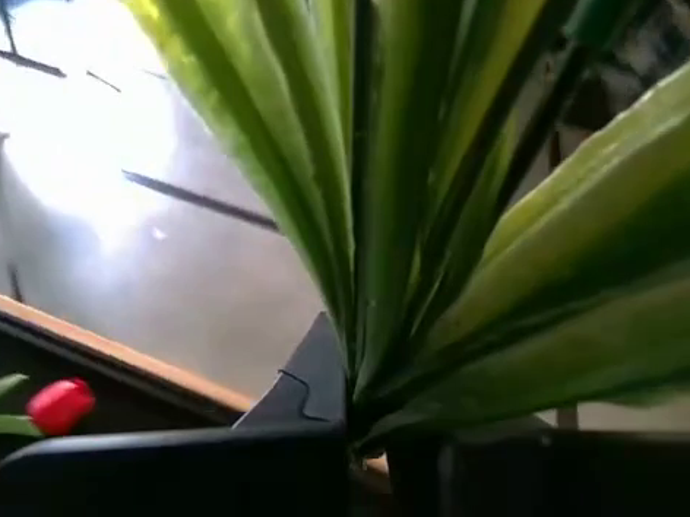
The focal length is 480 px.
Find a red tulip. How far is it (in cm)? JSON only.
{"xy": [62, 402], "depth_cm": 39.4}
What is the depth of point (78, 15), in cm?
335.3
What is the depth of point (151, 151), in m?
2.360
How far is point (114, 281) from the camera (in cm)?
168.9
